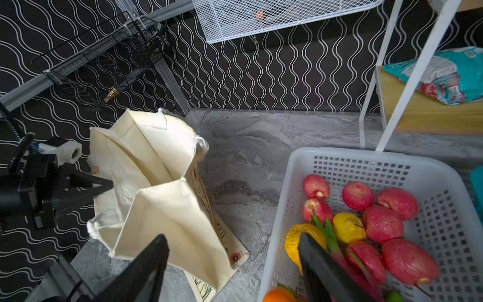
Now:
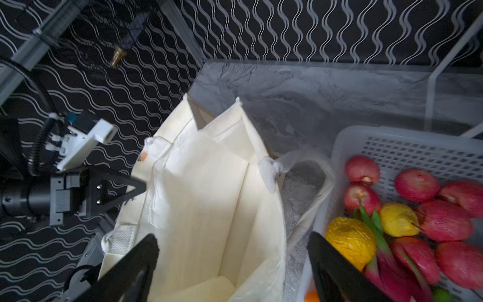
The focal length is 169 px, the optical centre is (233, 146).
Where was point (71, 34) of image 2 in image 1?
[75, 77]
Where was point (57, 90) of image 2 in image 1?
[48, 119]
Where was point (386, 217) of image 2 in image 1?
[337, 224]
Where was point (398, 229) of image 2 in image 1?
[346, 232]
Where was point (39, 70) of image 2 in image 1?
[37, 100]
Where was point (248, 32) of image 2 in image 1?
[225, 88]
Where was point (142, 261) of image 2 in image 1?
on the gripper
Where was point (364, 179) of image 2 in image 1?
[317, 194]
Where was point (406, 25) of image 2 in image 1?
[334, 84]
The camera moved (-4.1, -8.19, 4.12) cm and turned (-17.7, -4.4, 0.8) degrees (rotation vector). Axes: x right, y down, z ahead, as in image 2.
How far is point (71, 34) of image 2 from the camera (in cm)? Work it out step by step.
Same point in image 1: (75, 77)
Lens distortion: small, but non-square pixels can throw off triangulation
Depth by eye ≈ 44.7 cm
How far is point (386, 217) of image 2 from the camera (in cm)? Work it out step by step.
Same point in image 1: (337, 224)
Lens distortion: small
Corrected for the turn = (337, 224) rotated by (17.7, 4.4, -0.8) degrees = (346, 168)
Shift in y = 168 - 217 = -49 px
Pixels from centre = 168 - 146 = 22 px
Depth = (focal length · move down - pixels from centre · move ahead) / shift = (169 · (-8.19) - 22 · 4.12) / (-49) = (-1384.11 - 90.64) / (-49) = -1474.75 / (-49) = 30.1 cm
